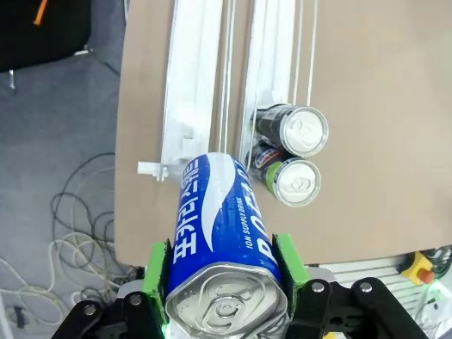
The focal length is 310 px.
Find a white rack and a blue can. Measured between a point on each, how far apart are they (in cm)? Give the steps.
White rack: pixel (193, 48), depth ≈ 42.8 cm
Blue can: pixel (223, 221), depth ≈ 13.4 cm
Offset across the image ≈ 19.9 cm
Depth offset = 42.8 - 13.4 = 29.4 cm
Straight-line distance = √(offset across the image² + depth offset²) = √(19.9² + 29.4²) = 35.5 cm
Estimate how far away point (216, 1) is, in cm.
41.9
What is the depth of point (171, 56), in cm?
42.5
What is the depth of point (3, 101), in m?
1.21
